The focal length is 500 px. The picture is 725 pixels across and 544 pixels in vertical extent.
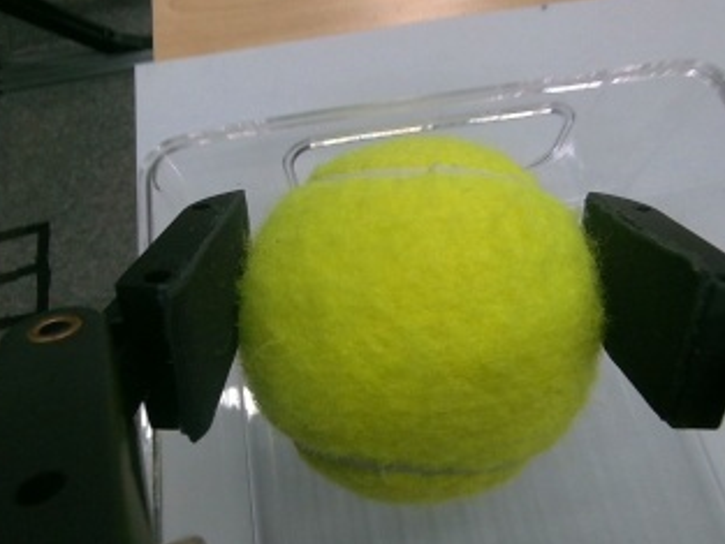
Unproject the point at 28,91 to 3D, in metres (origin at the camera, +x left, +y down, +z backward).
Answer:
(0.726, -0.394, -1.115)

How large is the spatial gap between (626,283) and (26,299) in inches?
41.78

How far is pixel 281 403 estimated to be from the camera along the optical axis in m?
0.092

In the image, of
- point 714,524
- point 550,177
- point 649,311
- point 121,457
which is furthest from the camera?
point 550,177

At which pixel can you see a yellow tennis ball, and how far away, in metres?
(418,325), 0.080 metres

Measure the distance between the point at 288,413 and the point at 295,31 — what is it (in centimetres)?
24.7

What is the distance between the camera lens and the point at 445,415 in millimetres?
82

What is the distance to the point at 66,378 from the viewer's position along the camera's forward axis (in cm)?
6.5

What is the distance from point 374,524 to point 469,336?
0.106 m

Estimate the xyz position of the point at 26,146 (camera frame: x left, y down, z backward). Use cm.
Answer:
(69.3, -25.9, -105.8)

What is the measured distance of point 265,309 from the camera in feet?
0.306

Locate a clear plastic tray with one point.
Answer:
(702, 133)

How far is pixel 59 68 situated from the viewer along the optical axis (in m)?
1.125

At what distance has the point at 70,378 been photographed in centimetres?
6.5

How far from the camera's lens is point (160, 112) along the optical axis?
232mm

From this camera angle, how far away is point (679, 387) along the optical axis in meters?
0.079

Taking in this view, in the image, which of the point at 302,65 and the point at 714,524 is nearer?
the point at 714,524

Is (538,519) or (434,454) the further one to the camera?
(538,519)

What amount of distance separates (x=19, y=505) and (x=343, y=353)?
4.6 centimetres
